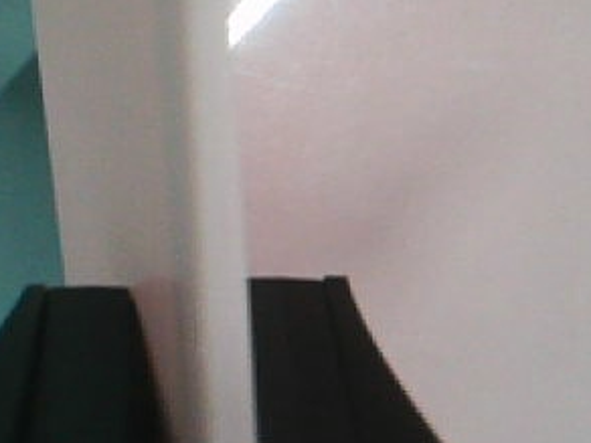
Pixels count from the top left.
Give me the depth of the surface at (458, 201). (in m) Roughly 0.226 metres.
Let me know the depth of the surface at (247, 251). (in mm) 215 millimetres, roughly.
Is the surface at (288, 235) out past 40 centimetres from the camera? no
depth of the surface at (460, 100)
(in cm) It's 22.8 centimetres away.
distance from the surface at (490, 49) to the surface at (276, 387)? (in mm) Approximately 157 millimetres.
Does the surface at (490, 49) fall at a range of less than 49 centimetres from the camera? yes
